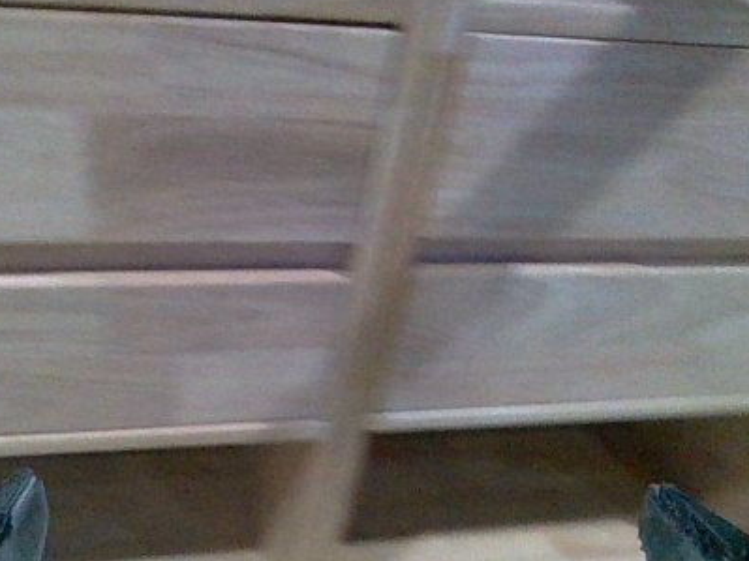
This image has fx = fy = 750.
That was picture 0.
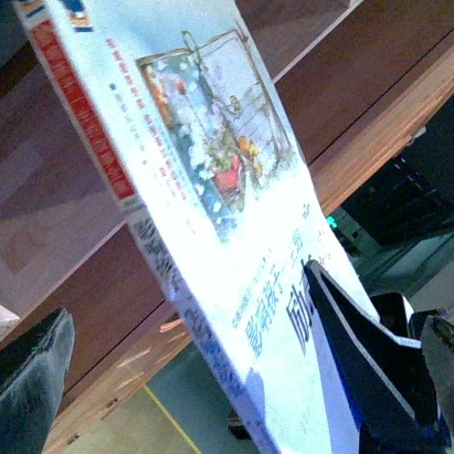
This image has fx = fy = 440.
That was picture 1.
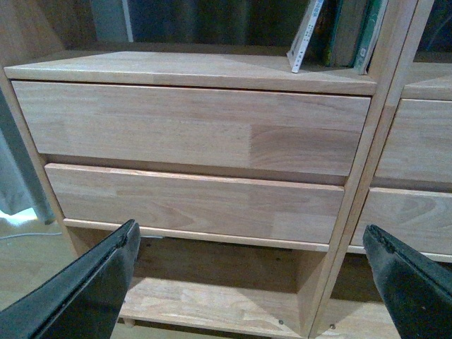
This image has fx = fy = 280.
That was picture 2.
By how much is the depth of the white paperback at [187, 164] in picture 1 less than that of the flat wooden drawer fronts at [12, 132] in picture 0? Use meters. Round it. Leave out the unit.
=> 0.25
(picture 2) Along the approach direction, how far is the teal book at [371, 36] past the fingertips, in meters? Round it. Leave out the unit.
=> 0.36
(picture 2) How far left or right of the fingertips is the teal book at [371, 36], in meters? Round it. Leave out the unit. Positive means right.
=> 0.20
